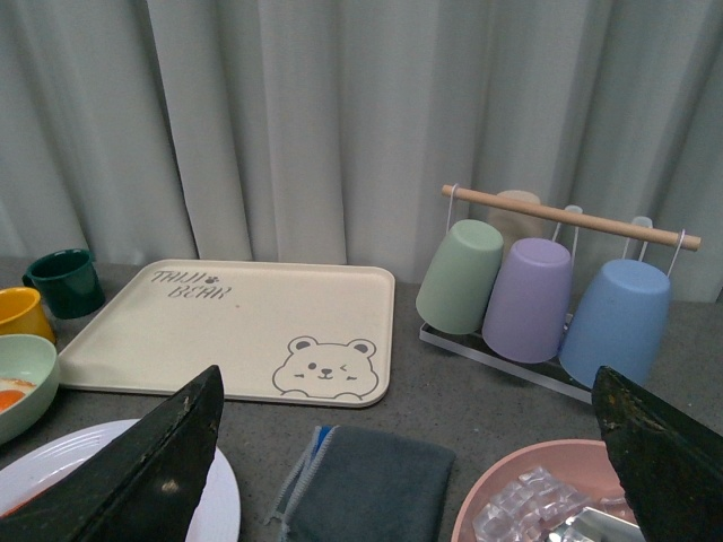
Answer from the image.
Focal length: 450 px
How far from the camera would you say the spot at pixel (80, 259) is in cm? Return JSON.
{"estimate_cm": 61.2}
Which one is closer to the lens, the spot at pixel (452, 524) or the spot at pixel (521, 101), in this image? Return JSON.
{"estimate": "spot at pixel (452, 524)"}
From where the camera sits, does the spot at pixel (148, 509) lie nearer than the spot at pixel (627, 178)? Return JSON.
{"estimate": true}
